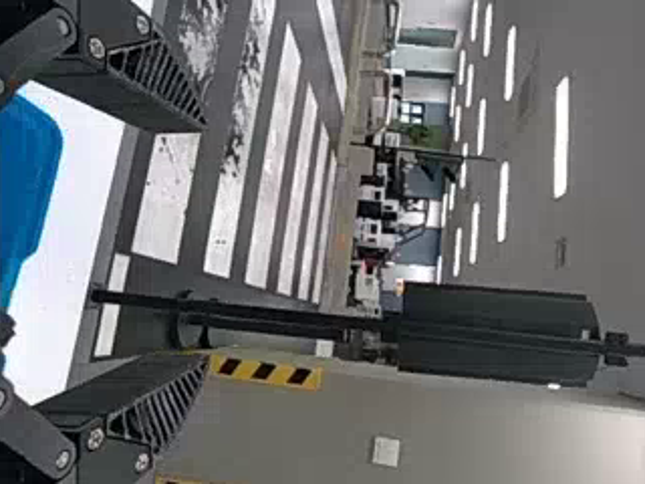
**Tell me how far into the scene the surface at [476, 454] sits, measured from the camera. [feet] Return JSON.**
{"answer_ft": 6.8}

**Tell me how far into the scene the surface at [521, 234] sits, measured from the camera. [feet] Return JSON.**
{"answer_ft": 18.2}

**Tell me how far into the scene the surface at [283, 339] sits, measured from the camera. [feet] Return JSON.**
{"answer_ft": 15.1}

**Tell me how far into the scene the surface at [259, 43] sits, measured from the camera. [feet] Return JSON.**
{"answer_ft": 10.2}

**Tell me how far into the scene the surface at [321, 109] sits, measured from the camera. [feet] Return JSON.**
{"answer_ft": 17.3}

